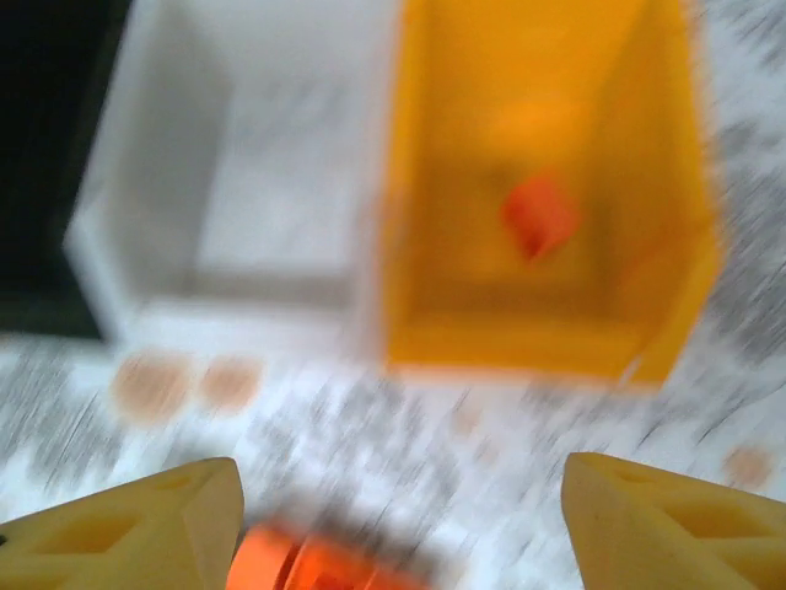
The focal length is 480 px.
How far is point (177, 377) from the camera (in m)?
0.25
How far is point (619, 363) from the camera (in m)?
0.20
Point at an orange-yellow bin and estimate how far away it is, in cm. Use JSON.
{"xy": [571, 91], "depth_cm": 26.6}
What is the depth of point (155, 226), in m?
0.22
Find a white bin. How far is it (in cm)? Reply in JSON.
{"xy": [219, 236], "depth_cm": 26.5}
